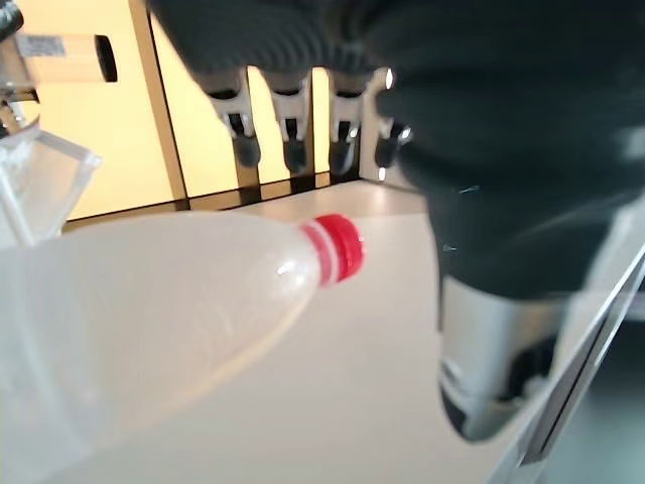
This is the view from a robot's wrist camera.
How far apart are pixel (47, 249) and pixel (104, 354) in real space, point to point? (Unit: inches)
Approximately 1.2 in
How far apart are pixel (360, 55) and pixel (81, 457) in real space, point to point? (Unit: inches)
Approximately 5.0 in
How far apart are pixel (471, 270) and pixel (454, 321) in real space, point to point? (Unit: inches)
Approximately 0.7 in
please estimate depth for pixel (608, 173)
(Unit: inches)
Approximately 2.2 in
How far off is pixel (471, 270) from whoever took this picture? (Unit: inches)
Approximately 3.0 in
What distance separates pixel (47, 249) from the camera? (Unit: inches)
Approximately 3.2 in
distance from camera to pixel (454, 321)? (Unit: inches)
Approximately 3.4 in
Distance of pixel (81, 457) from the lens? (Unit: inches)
Approximately 3.4 in
